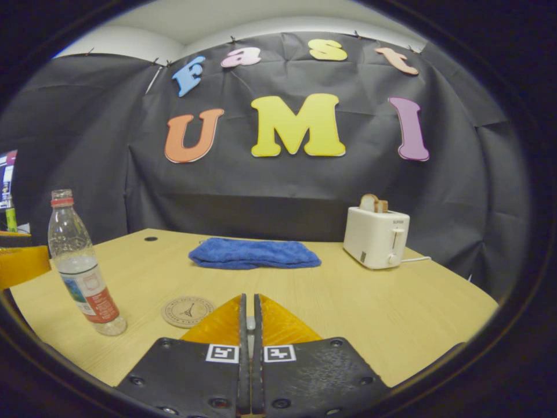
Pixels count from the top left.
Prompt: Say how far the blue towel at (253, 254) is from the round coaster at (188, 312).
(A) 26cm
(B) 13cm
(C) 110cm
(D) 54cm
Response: A

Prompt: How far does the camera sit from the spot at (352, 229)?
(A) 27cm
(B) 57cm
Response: B

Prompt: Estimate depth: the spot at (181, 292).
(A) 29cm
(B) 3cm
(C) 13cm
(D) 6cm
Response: A

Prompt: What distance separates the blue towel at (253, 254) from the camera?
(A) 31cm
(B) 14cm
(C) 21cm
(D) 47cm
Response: D

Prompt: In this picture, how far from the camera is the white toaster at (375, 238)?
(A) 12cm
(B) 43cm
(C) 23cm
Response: B

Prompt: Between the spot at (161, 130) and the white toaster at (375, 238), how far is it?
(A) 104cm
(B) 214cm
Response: A

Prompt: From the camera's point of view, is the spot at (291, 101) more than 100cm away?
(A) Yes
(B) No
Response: B

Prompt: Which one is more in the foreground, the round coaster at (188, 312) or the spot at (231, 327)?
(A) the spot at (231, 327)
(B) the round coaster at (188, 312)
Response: A

